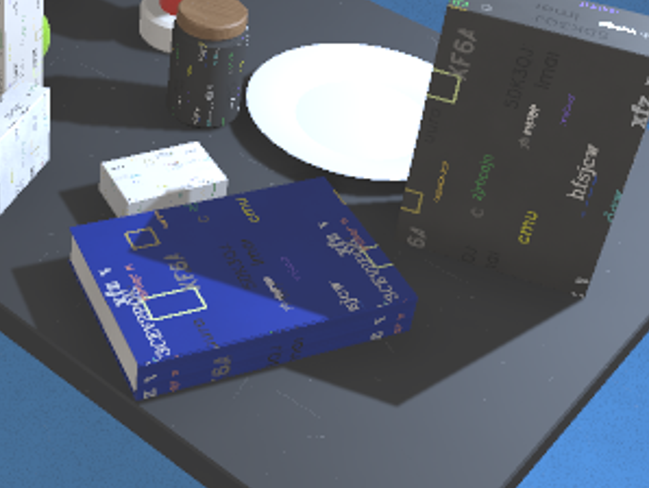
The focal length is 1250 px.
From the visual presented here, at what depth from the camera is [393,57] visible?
1.25 metres

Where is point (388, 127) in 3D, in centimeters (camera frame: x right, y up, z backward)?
(6.0, 10.9, -117.5)

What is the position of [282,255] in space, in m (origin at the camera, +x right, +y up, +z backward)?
(-0.033, -0.009, -0.965)

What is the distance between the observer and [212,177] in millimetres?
1036

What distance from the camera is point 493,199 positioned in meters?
1.00

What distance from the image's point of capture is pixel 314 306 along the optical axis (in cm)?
92.8

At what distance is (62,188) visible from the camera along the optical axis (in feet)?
3.42

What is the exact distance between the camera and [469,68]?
0.94 meters

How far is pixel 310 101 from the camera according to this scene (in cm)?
119.1

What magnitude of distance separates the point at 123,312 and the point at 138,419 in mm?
76

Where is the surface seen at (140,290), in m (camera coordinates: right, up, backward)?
(-0.135, -0.035, -0.912)

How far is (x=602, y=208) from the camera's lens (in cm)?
97.9

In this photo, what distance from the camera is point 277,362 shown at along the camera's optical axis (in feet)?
3.04
